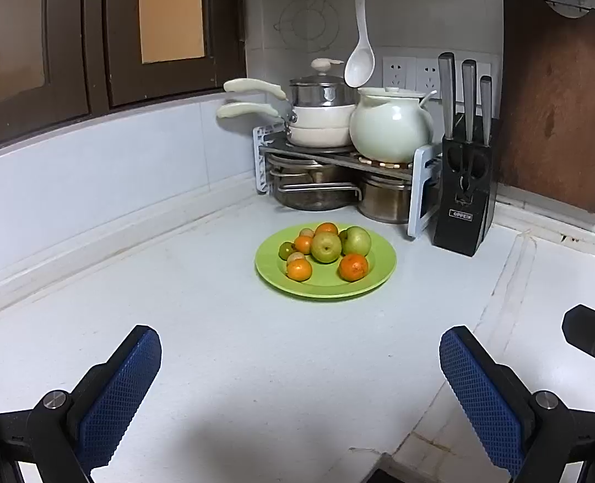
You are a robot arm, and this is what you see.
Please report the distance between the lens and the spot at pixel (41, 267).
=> Maybe 47.6 centimeters.
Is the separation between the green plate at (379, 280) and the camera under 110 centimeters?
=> yep
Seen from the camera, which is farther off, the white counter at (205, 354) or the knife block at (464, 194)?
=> The knife block, by depth.
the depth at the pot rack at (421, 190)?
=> Approximately 53.9 centimeters.
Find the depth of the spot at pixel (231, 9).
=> Its depth is about 66.9 centimeters.
